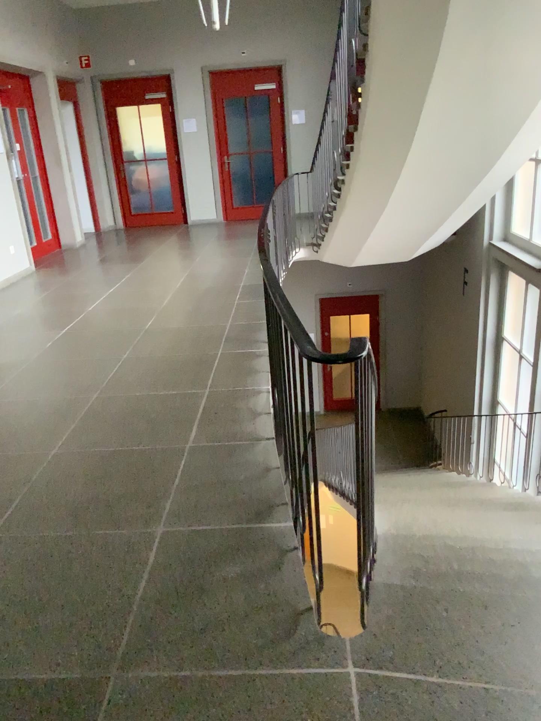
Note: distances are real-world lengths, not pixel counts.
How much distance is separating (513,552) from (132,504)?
171 cm

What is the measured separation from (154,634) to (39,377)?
2.53 meters

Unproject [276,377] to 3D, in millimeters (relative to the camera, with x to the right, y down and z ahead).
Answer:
(29, 104, 2502)

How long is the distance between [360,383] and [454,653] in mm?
826

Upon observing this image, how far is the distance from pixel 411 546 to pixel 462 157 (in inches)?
128

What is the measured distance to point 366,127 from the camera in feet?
14.6

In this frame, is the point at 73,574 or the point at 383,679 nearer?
the point at 383,679

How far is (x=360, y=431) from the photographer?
178cm

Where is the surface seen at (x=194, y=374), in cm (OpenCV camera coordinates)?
(-48, 14, 387)

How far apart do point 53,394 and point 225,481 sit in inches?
61.7

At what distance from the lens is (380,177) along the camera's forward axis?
16.3 feet

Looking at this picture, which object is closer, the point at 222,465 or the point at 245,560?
the point at 245,560

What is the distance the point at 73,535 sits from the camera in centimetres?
237

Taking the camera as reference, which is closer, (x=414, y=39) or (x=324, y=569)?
(x=324, y=569)

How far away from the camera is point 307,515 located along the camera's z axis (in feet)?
5.73

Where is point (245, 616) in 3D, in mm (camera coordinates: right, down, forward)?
(-77, 848, 1919)

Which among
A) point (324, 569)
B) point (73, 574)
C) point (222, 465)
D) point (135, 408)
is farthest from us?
point (135, 408)

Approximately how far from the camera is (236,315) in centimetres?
498

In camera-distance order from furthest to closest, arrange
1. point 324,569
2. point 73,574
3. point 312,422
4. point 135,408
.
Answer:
point 135,408
point 73,574
point 324,569
point 312,422

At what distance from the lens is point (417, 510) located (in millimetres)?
4500

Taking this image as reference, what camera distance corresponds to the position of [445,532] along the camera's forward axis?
3.62 meters

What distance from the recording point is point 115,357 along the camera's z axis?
4.25 metres

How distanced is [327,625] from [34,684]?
2.86 ft
